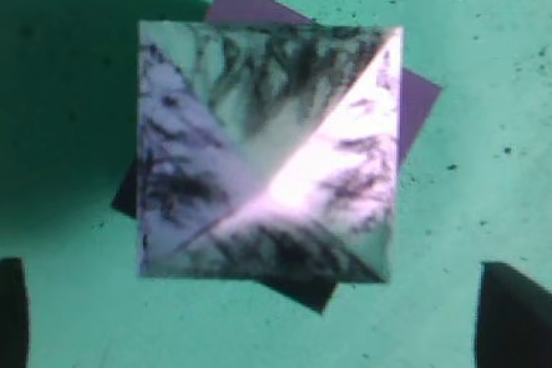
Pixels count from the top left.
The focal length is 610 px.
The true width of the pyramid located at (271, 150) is 5.1cm.
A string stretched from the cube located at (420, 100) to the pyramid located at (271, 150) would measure 4.8cm.
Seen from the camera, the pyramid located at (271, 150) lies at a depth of 11.8cm.
